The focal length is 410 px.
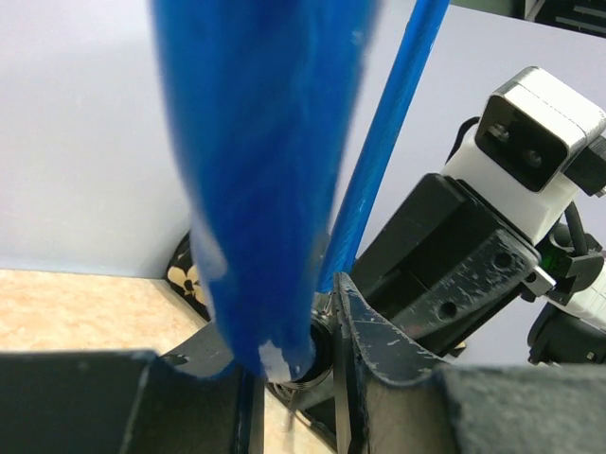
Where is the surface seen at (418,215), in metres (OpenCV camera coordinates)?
(0.058, -0.006, 0.206)

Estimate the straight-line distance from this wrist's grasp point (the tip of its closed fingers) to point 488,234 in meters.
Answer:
0.101

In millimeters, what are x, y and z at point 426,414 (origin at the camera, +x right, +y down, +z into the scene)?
(14, 21, 46)

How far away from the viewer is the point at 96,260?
84.8 centimetres

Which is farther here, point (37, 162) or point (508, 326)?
point (508, 326)

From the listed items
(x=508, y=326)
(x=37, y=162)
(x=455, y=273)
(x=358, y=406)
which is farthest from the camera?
(x=508, y=326)

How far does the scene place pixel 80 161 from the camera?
0.724 metres

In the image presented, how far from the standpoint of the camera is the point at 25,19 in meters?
0.566

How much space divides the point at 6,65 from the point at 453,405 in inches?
28.96

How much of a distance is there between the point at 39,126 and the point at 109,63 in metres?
0.153

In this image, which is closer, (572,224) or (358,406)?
(358,406)

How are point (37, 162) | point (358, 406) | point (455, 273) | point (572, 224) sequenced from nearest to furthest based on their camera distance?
point (358, 406)
point (455, 273)
point (572, 224)
point (37, 162)

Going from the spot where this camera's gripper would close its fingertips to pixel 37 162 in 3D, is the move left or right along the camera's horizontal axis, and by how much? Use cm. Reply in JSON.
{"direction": "left", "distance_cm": 43.9}

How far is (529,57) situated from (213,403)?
3.381 ft

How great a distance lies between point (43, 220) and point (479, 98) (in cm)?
91.7

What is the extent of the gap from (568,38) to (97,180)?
0.986m

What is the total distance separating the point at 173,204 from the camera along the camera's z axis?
93.9cm

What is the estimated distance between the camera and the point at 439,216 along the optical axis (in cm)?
20.1

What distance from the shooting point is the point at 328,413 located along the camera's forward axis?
747mm

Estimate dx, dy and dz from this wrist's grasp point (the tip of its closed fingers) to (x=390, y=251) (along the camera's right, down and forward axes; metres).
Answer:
(0.045, -0.007, 0.061)

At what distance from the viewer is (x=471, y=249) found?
197 mm

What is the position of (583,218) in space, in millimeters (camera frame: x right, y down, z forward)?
(543, -18, 785)

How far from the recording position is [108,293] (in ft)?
2.595

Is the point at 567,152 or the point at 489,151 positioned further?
the point at 489,151

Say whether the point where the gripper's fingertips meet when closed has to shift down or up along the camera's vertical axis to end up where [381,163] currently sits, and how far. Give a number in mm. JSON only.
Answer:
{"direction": "up", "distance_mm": 46}

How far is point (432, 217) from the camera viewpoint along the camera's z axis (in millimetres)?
203

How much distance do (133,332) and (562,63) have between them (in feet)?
3.255
